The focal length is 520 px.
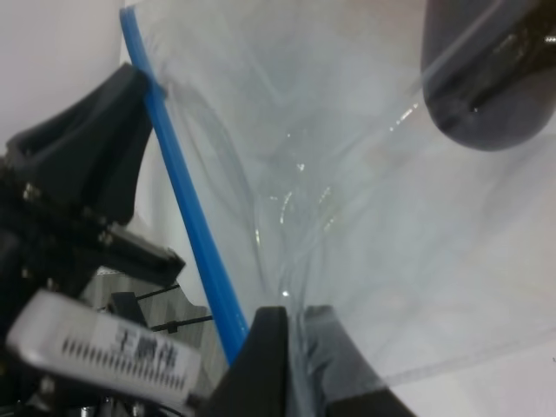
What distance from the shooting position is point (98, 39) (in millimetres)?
867

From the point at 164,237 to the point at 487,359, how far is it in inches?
18.63

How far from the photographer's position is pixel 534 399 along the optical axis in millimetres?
222

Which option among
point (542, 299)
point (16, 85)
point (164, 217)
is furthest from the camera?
point (16, 85)

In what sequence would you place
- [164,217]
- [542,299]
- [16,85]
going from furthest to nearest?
[16,85]
[164,217]
[542,299]

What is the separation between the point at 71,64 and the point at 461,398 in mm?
824

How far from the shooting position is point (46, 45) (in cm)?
84.4

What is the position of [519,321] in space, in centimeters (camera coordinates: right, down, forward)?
(11.0, 4.9, 24.0)

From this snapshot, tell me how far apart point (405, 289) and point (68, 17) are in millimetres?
768

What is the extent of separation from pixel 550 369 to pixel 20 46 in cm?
86.3

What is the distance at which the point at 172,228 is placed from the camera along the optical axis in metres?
0.629

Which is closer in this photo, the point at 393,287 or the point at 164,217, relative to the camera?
the point at 393,287

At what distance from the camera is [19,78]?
85.9 centimetres

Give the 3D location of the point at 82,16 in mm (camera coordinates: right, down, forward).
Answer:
(-306, -310, 838)

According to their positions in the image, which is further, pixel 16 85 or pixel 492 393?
pixel 16 85

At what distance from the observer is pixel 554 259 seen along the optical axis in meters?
0.212

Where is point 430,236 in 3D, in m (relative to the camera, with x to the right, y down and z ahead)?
(0.076, 0.012, 0.260)

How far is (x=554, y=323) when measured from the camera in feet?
0.743

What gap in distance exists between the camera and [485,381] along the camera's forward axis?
0.805 feet

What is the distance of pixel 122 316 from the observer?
2.036 feet

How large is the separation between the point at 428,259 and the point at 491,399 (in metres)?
0.068

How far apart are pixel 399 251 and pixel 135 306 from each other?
0.456 metres

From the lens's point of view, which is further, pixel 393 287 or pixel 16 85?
pixel 16 85
